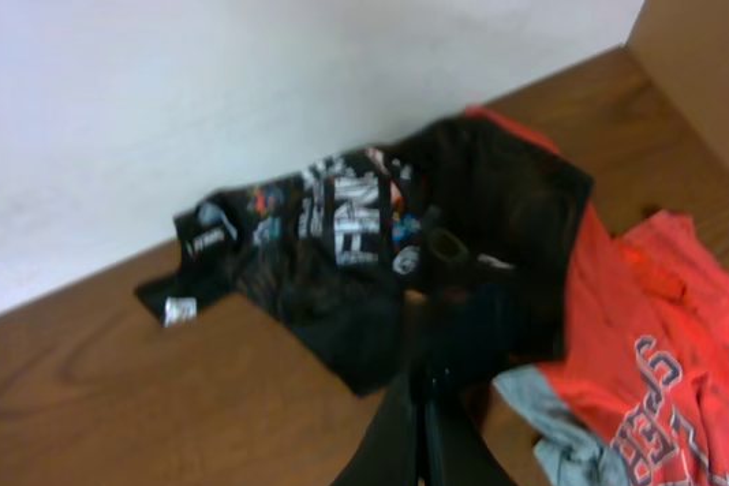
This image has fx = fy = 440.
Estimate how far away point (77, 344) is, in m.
0.509
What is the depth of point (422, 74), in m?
0.486
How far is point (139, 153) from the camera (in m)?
0.416
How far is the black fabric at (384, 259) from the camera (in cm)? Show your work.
Real size ≈ 50.6 cm
Edges: (144, 303), (578, 224)
Size in pixels = √((578 - 144)² + (303 - 224)²) = 441 px
Distance from the camera = focal length · real size / size in pixels = 440 · 50.6 / 441 = 50.5 cm
